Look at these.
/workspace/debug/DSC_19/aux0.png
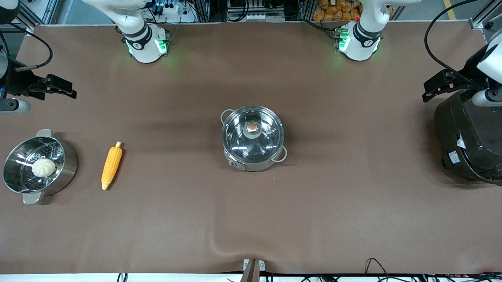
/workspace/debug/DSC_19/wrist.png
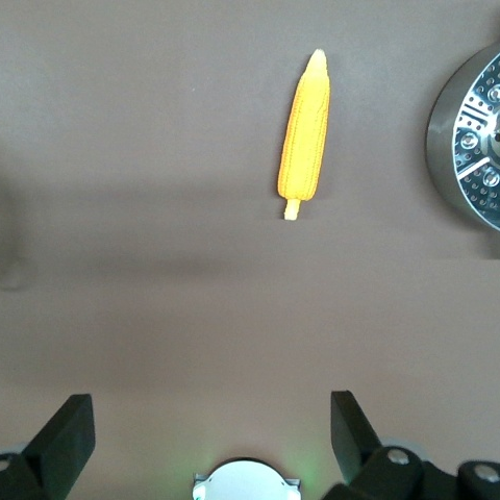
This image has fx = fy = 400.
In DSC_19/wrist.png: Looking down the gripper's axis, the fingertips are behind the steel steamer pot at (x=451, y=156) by 294 mm.
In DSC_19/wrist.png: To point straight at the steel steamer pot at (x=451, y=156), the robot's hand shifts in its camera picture up.
